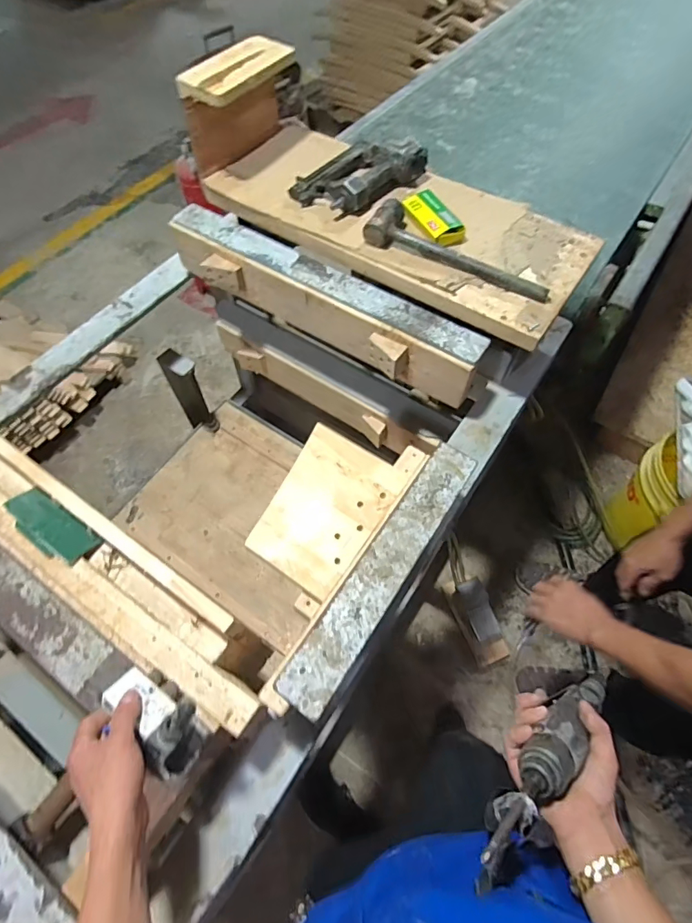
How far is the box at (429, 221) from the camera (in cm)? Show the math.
Edges: (410, 194), (459, 244)
Real span parallel to the image plane ≈ 12.7 cm
Span in pixels = √((459 − 410)² + (244 − 194)²) = 70 px
Focal length ≈ 460 px
Depth = focal length × real span / span in pixels = 460 × 12.7 / 70 = 83.5 cm
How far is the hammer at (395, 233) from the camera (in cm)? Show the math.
Edges: (363, 227), (548, 289)
Real span parallel to the image plane ≈ 33.7 cm
Span in pixels = √((548 − 363)² + (289 − 227)²) = 195 px
Depth = focal length × real span / span in pixels = 460 × 33.7 / 195 = 79.5 cm
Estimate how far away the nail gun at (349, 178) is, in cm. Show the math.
Edges: (303, 207), (418, 144)
Real span parallel to the image plane ≈ 25.6 cm
Span in pixels = √((418 − 303)² + (207 − 144)²) = 131 px
Depth = focal length × real span / span in pixels = 460 × 25.6 / 131 = 89.9 cm
